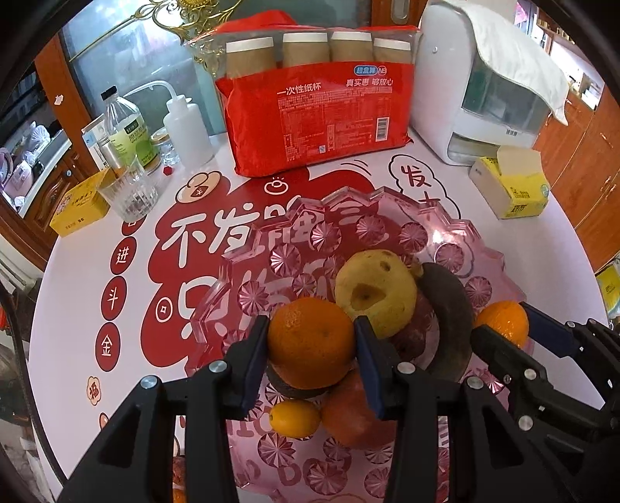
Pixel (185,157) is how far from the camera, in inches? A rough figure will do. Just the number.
13
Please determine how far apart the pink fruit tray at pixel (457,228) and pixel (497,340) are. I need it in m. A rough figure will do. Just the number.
0.13
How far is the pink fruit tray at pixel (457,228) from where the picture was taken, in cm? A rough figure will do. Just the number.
19
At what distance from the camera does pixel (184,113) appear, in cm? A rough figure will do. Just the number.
27
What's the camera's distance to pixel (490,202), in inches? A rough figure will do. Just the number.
11
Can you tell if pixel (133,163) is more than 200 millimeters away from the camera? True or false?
true
